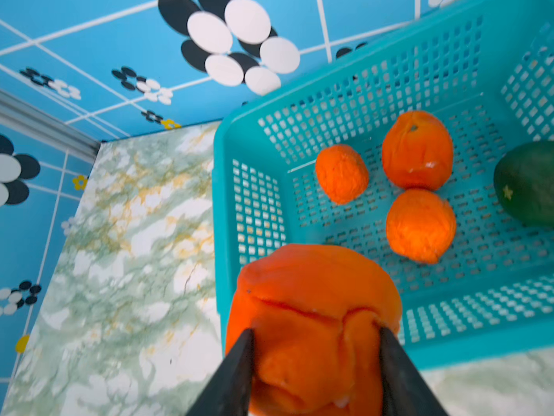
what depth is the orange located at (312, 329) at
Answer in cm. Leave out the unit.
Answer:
8.6
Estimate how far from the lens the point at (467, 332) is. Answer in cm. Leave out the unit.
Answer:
16.1
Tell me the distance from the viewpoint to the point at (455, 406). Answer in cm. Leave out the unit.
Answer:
22.7
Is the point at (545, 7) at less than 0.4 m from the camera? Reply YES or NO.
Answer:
YES
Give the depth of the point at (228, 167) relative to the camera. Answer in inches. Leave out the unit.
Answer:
11.5
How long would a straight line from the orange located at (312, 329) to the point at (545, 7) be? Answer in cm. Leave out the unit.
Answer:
31.2
